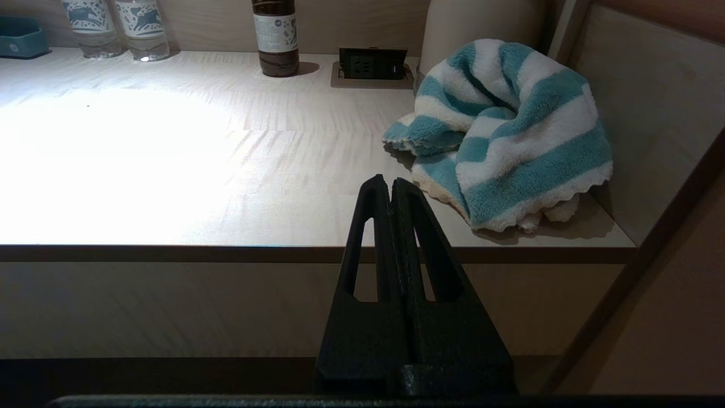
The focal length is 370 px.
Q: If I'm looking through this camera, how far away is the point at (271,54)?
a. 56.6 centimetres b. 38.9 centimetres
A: a
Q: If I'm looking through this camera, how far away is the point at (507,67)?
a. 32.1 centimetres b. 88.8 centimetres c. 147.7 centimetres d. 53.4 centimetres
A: a
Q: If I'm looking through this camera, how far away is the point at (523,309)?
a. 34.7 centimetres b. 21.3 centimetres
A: a
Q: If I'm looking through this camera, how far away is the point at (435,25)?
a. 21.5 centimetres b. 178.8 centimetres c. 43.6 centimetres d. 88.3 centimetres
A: c
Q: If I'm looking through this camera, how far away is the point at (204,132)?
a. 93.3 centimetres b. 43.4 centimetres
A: b
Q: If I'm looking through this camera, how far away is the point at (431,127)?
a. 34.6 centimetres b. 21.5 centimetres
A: a
